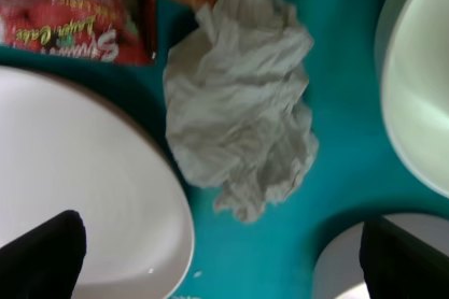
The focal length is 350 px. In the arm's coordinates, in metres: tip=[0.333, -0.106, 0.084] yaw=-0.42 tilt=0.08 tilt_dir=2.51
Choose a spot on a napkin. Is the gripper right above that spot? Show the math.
Napkin: pixel (242, 142)
Spot straight below the gripper: (232, 127)
Offset right in the image ≈ 0.004 m
Offset up in the image ≈ -0.007 m
Image right, in the arm's axes = (cos(yaw), sin(yaw)) = (cos(-0.42), sin(-0.42)) = (0.913, -0.408)
Image up, in the arm's axes = (-sin(yaw), cos(yaw)) = (0.408, 0.913)
Move = offset right × image right + offset up × image up = 0.004 × (0.913, -0.408) + (-0.007) × (0.408, 0.913) = (0.001, -0.008) m
Goal = tip + move = (0.333, -0.106) + (0.001, -0.008) = (0.334, -0.114) m
Distance to move = √(0.001² + (-0.008)²) = 0.008 m
Lined up (within 0.02 m)? 0.008 < 0.02, so yes
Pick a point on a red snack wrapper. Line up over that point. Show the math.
Red snack wrapper: pixel (30, 1)
Spot straight below the gripper: (232, 127)
Offset right in the image ≈ -0.081 m
Offset up in the image ≈ 0.049 m
Image right, in the arm's axes = (cos(yaw), sin(yaw)) = (cos(-0.42), sin(-0.42)) = (0.913, -0.408)
Image up, in the arm's axes = (-sin(yaw), cos(yaw)) = (0.408, 0.913)
Move = offset right × image right + offset up × image up = -0.081 × (0.913, -0.408) + 0.049 × (0.408, 0.913) = (-0.054, 0.078) m
Goal = tip + move = (0.333, -0.106) + (-0.054, 0.078) = (0.279, -0.028) m
Distance to move = √((-0.054)² + 0.078²) = 0.095 m
Lined up before the move (within 0.02 m)? 0.095 ≥ 0.02, so no
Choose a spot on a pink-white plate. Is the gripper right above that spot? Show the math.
Pink-white plate: pixel (9, 150)
Spot straight below the gripper: (232, 127)
Offset right in the image ≈ -0.128 m
Offset up in the image ≈ -0.037 m
Image right, in the arm's axes = (cos(yaw), sin(yaw)) = (cos(-0.42), sin(-0.42)) = (0.913, -0.408)
Image up, in the arm's axes = (-sin(yaw), cos(yaw)) = (0.408, 0.913)
Move = offset right × image right + offset up × image up = -0.128 × (0.913, -0.408) + (-0.037) × (0.408, 0.913) = (-0.132, 0.018) m
Goal = tip + move = (0.333, -0.106) + (-0.132, 0.018) = (0.201, -0.088) m
Distance to move = √((-0.132)² + 0.018²) = 0.133 m
Lined up (within 0.02 m)? 0.133 ≥ 0.02, so no
